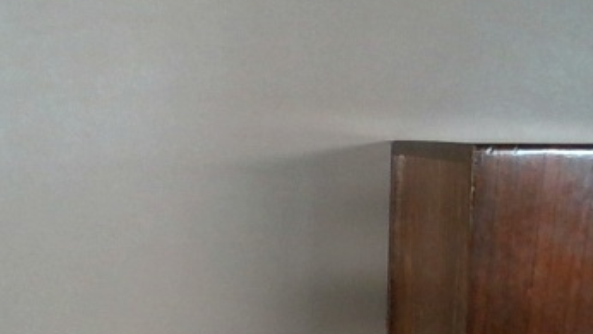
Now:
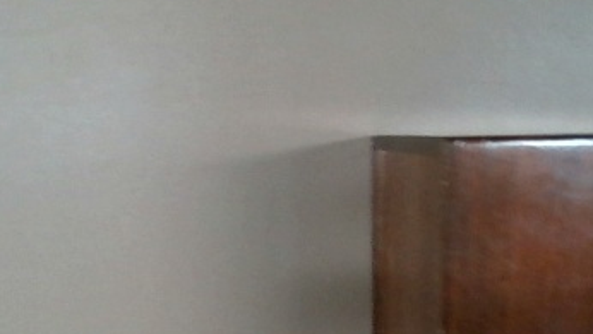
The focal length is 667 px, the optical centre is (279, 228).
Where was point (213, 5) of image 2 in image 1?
[237, 7]
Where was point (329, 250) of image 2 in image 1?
[346, 254]
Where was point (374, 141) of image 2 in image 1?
[394, 146]
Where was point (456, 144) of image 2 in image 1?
[482, 151]
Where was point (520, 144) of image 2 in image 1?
[546, 152]
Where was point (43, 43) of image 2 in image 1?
[67, 41]
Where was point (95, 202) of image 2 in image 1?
[114, 201]
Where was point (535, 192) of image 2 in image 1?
[561, 200]
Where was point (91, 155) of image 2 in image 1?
[112, 153]
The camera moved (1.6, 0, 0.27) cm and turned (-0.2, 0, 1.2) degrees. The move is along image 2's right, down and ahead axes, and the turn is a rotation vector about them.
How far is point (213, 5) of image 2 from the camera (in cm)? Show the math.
In image 1: (237, 7)
Lens distortion: small
Corrected for the turn = (237, 7) rotated by (0.2, 0, -1.2) degrees = (232, 5)
Shift in x = 232 - 213 = 19 px
Pixels from centre = 232 - 279 = -47 px
Depth = (focal length * move right - pixels from centre * move ahead) / shift = (667 * 1.6 - (-47) * 0.27) / 19 = (1067.2 - (-12.69)) / 19 = 1079.89 / 19 = 56.8 cm
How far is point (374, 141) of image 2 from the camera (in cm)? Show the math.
In image 1: (394, 146)
Lens distortion: small
Corrected for the turn = (394, 146) rotated by (0.2, 0, -1.2) degrees = (392, 141)
Shift in x = 392 - 374 = 18 px
Pixels from centre = 392 - 279 = 113 px
Depth = (focal length * move right - pixels from centre * move ahead) / shift = (667 * 1.6 - 113 * 0.27) / 18 = (1067.2 - 30.51) / 18 = 1036.69 / 18 = 57.6 cm
